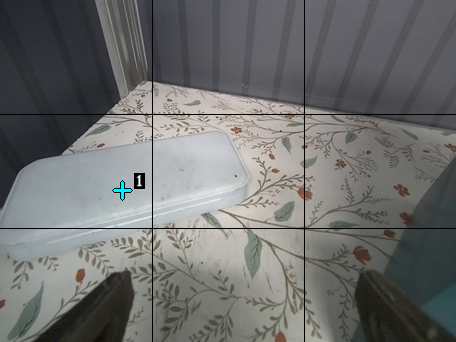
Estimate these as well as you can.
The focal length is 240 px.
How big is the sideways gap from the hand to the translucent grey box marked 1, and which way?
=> 104 millimetres to the left.
